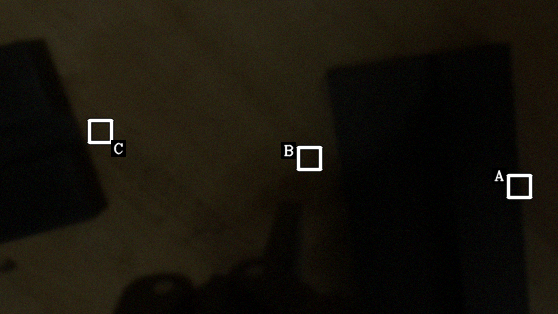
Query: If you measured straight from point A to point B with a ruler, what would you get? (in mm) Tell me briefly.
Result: Somewhere around 77 millimetres.
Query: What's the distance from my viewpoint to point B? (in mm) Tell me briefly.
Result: Depth: 192 millimetres.
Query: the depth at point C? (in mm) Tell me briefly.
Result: It's about 194 millimetres away.
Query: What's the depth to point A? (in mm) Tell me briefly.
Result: Close to 174 millimetres.
